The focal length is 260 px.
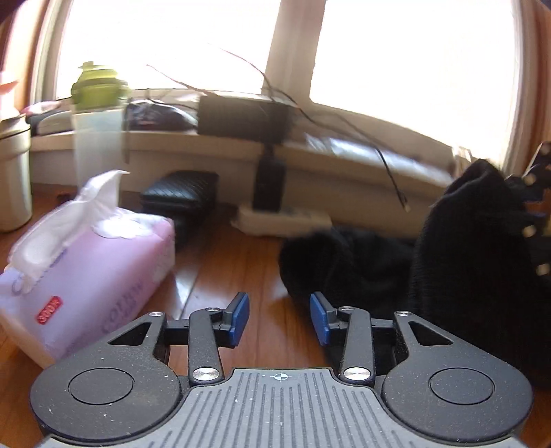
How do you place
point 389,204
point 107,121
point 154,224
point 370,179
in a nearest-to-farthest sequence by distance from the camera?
point 154,224, point 107,121, point 370,179, point 389,204

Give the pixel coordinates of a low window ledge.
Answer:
(361, 161)

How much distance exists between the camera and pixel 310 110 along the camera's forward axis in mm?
444

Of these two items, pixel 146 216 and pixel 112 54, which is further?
pixel 112 54

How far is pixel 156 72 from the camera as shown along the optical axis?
16.60 inches

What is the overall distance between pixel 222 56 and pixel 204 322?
0.518m

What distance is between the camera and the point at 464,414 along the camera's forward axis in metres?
0.038

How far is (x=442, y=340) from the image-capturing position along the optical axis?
7.2 cm

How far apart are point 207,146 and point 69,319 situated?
0.300 metres

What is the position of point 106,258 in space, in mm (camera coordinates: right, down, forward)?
(-118, 16, 145)

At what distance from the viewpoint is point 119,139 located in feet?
0.964

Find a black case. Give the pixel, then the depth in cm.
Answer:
[180,195], 28.5 cm

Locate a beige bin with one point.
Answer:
(13, 172)

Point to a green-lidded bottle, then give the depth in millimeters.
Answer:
[97, 131], 253 millimeters

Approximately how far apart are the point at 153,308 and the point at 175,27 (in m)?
0.540

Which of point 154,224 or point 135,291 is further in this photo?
point 154,224

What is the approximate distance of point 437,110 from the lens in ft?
1.501

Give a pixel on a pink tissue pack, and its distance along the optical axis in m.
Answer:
(90,265), 0.132 m

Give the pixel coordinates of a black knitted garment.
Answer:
(348, 269)

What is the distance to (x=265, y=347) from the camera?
0.628ft

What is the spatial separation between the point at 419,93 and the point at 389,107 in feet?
0.293

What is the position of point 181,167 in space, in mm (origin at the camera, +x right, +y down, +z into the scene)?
(-153, -104, 365)

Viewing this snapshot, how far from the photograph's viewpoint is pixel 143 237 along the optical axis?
0.185m
